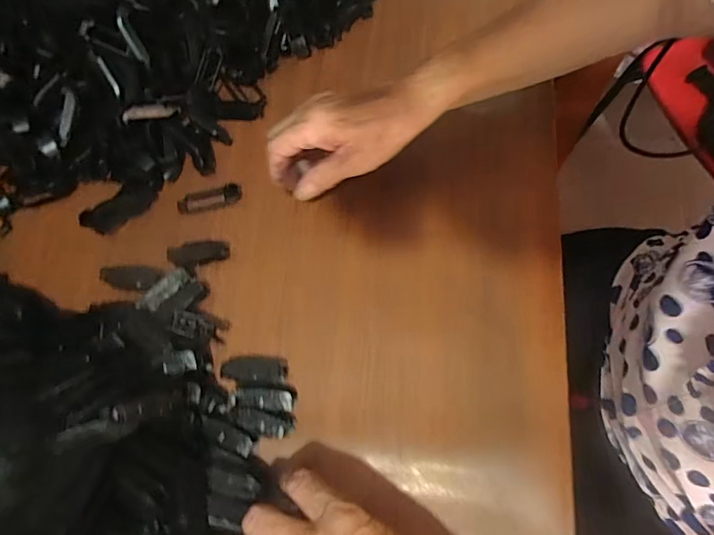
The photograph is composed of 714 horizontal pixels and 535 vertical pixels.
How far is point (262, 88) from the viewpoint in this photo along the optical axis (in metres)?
0.474

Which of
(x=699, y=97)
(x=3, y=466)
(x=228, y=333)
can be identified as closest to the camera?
(x=3, y=466)

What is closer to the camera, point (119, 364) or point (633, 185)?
point (119, 364)

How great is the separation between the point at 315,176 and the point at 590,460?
0.423 m

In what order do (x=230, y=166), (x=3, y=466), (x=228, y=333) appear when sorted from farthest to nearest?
(x=230, y=166)
(x=228, y=333)
(x=3, y=466)

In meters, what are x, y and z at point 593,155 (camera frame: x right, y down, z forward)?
(0.538, -0.255, 1.045)

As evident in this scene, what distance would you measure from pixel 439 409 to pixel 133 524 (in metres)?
0.219

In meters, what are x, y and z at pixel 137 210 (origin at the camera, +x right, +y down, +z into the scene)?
(-0.198, -0.052, 0.428)

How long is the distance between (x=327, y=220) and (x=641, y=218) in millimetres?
986

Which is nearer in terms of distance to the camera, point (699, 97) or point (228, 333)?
point (228, 333)

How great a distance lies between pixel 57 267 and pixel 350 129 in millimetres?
290

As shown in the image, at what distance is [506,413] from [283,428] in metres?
0.167

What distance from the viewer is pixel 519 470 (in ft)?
1.085

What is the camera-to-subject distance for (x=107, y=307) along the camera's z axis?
0.384 m

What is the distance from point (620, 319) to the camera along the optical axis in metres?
0.442

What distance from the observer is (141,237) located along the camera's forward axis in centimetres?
42.3

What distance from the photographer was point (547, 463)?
1.082ft

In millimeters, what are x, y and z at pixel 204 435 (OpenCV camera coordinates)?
(-110, 122, 338)

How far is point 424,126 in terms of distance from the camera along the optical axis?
1.126ft

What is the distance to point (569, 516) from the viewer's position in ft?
1.029

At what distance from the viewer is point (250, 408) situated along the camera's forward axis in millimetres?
347

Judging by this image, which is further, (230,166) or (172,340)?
(230,166)

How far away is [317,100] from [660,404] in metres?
0.339
